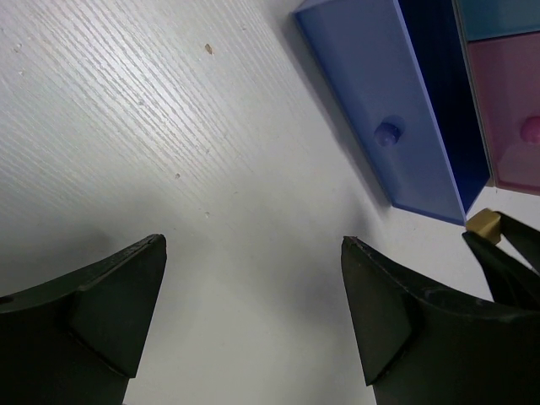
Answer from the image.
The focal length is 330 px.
Work out which of point [252, 310] and the table at [126, 126] is closer to the camera. Tell me briefly.
Answer: The table at [126, 126], it seems.
Guess how far point [88, 126] is from the lens. I need it in centimeters. Tell me briefly.
Answer: It's about 17.3cm away.
How far off is point [100, 153] from whoever took this picture, in centimeters? Tell me briefly.
Answer: Roughly 18.0cm.
The table at [126, 126] to point [488, 19], how far, in centimeters? Tell me briefly.
Answer: roughly 22.5cm
i need the depth for point [316, 354]
I need it in centimeters. Tell me briefly.
Answer: 33.9cm, roughly.
Depth-wise, which is further back, point [162, 216] or point [418, 224]? Tell me briefly.
Answer: I think point [418, 224].
If you stretched a string from point [162, 216] straight to point [252, 310], how long would it be, in centimeters? Tell me briefly.
Answer: 11.5cm
